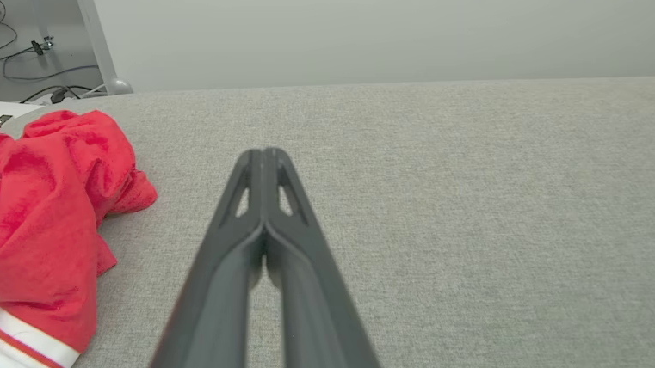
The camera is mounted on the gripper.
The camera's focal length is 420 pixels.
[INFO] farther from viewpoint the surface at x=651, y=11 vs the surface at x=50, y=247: surface at x=651, y=11
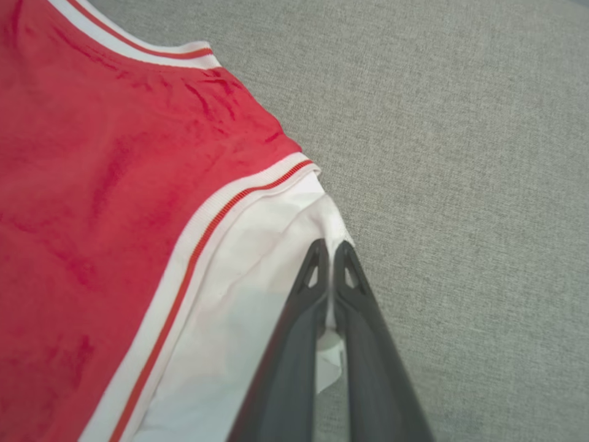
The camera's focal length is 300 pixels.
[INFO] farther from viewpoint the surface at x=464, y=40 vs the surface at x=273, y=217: surface at x=464, y=40
